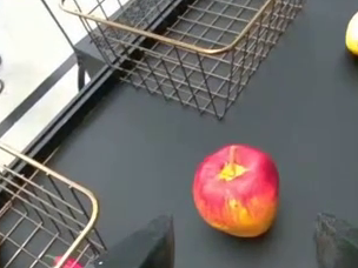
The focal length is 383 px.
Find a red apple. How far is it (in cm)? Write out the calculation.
Location: (236, 191)
Edge pixels: (235, 145), (235, 235)
Span in the image = 235 - 145 = 90 px
True span: about 7.8 cm
Depth = focal length * true span / span in the image = 383 * 7.8 / 90 = 33.2 cm
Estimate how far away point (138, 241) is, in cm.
8.4
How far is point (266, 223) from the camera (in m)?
0.329
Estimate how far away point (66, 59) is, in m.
1.945
